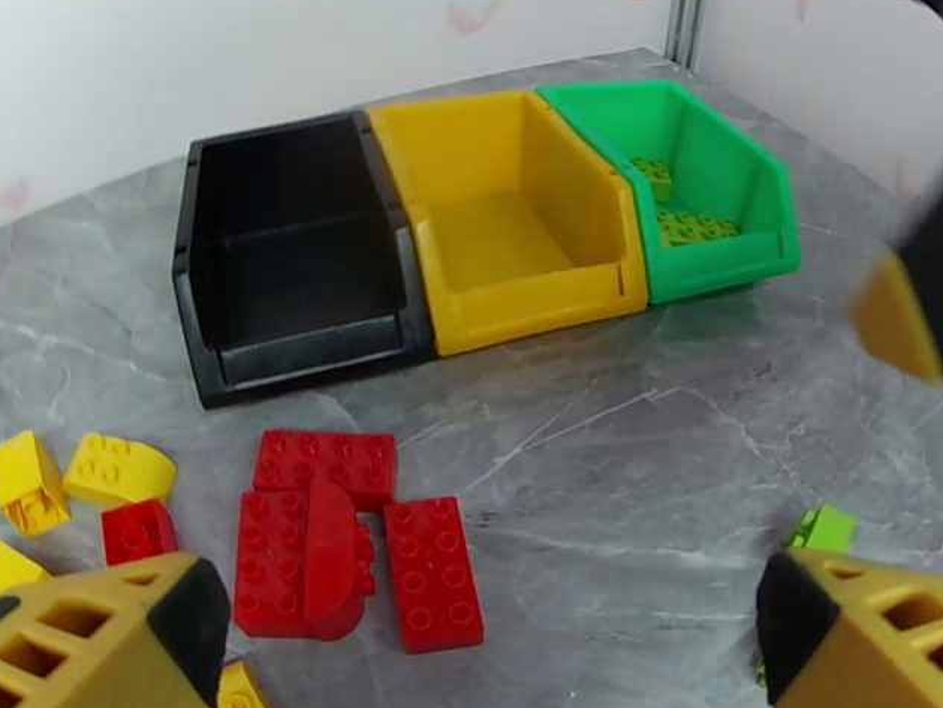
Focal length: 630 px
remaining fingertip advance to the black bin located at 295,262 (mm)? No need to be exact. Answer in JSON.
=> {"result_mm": 303}
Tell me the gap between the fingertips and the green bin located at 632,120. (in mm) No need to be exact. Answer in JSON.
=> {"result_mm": 427}
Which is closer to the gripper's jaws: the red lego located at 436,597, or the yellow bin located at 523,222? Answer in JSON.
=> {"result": "red lego"}
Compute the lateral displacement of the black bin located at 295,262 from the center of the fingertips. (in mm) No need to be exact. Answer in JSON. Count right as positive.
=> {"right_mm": -130}
